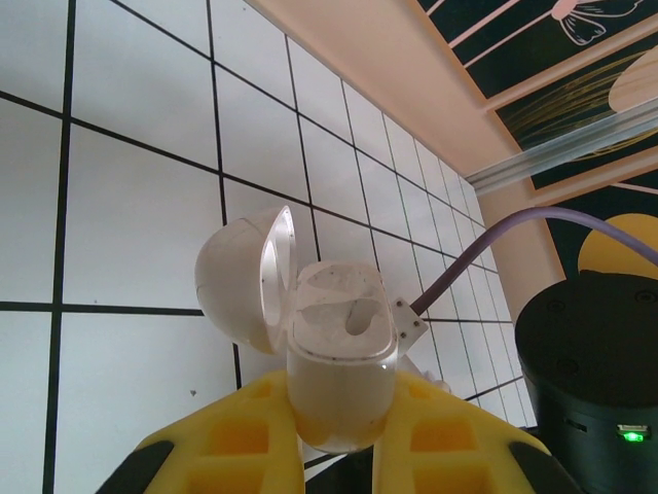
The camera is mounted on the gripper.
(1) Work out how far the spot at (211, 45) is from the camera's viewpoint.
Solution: Roughly 0.322 meters from the viewpoint.
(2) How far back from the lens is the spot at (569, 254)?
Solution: Estimated at 0.816 meters.
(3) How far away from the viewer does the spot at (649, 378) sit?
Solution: About 0.117 meters.
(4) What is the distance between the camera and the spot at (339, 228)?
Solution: Approximately 0.391 meters.
